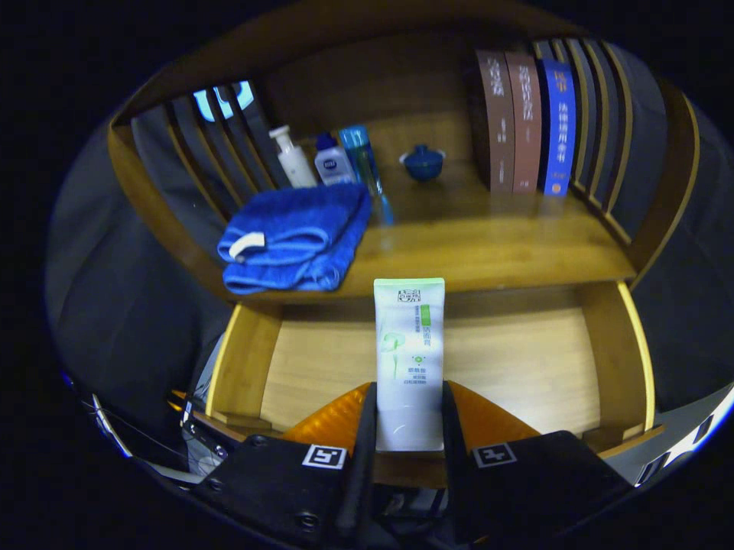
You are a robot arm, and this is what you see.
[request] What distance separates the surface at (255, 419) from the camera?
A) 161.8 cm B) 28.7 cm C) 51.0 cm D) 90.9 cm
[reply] B
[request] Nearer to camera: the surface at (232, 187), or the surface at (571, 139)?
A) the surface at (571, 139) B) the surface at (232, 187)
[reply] A
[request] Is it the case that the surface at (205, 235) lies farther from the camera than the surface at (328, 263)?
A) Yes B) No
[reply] A
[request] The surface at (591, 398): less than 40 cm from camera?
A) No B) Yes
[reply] B
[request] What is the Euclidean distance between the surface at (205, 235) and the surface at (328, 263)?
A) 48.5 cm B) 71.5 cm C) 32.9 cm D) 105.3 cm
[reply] D
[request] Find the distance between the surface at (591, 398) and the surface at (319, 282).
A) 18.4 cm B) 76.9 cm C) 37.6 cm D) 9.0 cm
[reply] C
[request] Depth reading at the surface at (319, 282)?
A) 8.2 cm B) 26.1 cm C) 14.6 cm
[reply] B
